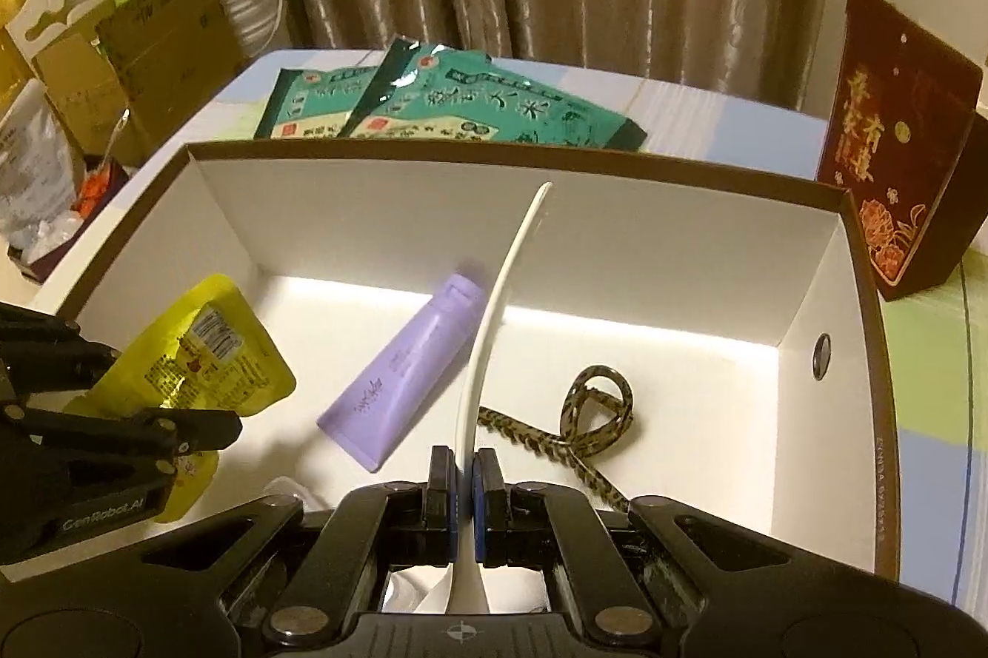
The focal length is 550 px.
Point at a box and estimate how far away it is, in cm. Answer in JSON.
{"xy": [908, 178], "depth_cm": 22.8}
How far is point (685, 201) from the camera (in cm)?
22.0
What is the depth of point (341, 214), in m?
0.296
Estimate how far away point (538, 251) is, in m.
0.276
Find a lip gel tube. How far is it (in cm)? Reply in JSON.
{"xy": [378, 405], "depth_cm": 28.6}
